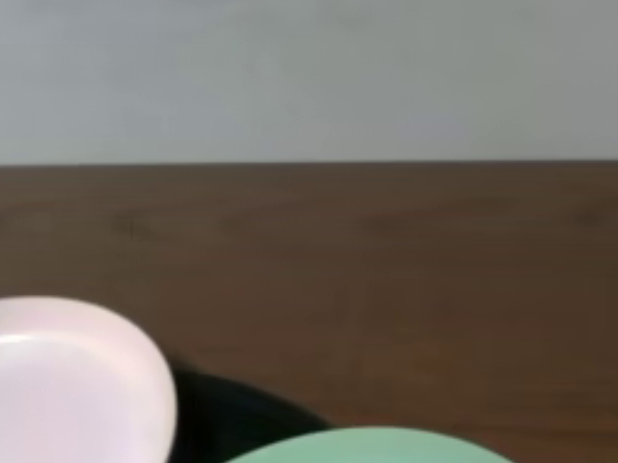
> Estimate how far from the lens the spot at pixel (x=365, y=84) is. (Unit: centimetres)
roughly 58.0 centimetres
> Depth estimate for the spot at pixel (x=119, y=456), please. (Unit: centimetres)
roughly 33.4 centimetres
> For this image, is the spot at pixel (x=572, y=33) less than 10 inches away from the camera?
no
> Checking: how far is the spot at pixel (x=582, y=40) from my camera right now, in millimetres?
roughly 528 millimetres
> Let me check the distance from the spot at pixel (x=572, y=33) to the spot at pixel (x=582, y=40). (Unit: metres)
roughly 0.008 metres
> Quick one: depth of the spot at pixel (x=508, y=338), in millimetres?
roughly 406 millimetres
